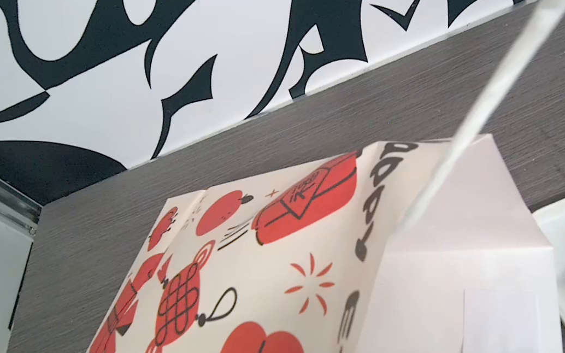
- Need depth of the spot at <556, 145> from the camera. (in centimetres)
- 32.6 centimetres
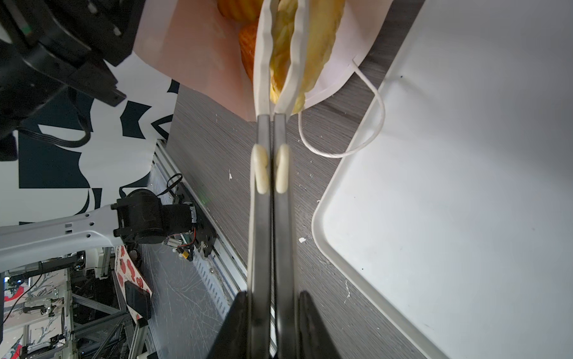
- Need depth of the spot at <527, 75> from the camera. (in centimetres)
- 17.2 centimetres
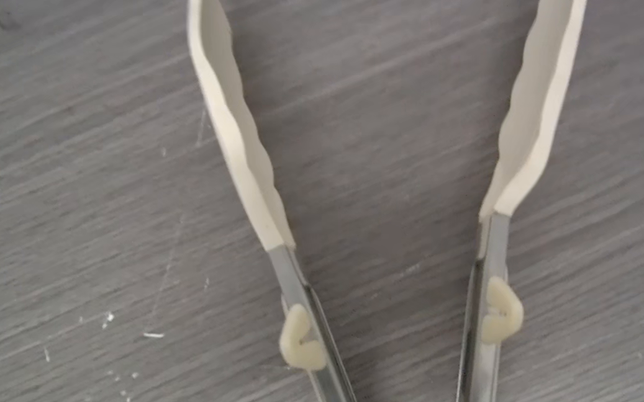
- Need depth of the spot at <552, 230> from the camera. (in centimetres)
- 14.6 centimetres
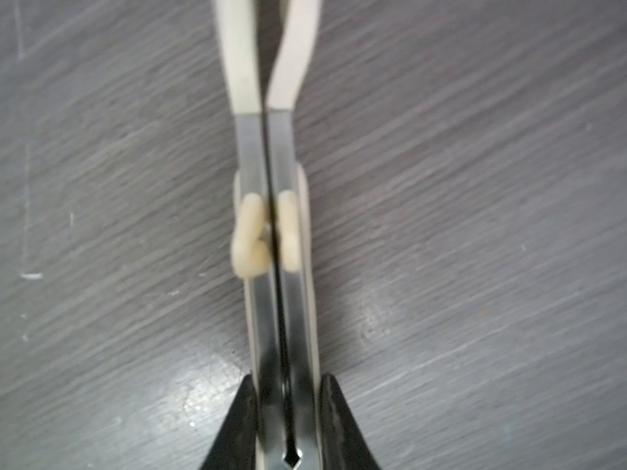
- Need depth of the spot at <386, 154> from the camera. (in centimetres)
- 9.3 centimetres
